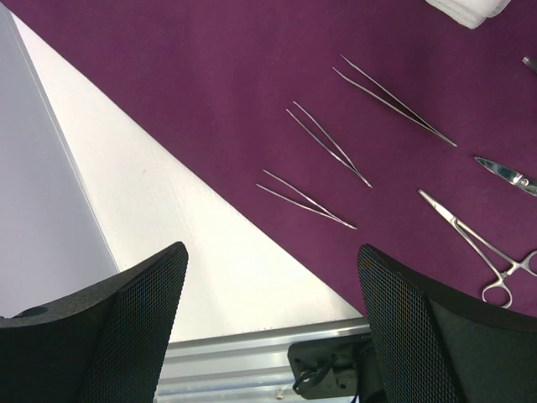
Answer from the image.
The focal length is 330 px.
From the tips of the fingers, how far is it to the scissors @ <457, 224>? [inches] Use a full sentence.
From the end effector fingertips to the scissors @ <457, 224> it is 8.5 inches.
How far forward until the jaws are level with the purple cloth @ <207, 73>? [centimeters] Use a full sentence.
In the gripper's forward direction, the gap from the tips to the purple cloth @ <207, 73> measures 19.0 centimeters.
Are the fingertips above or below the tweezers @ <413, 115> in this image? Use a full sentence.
The fingertips appear below the tweezers @ <413, 115> in the image.
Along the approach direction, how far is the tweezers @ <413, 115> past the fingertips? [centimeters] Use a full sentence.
In the pointing direction, the distance still to close between the jaws and the tweezers @ <413, 115> is 15.0 centimeters.
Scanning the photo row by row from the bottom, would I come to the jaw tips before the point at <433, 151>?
Yes.
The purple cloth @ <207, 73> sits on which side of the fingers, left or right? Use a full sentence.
Measured against the claw, the purple cloth @ <207, 73> lies left.
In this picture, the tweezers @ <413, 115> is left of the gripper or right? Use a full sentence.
For alignment with the tweezers @ <413, 115>, the direction of travel is right.
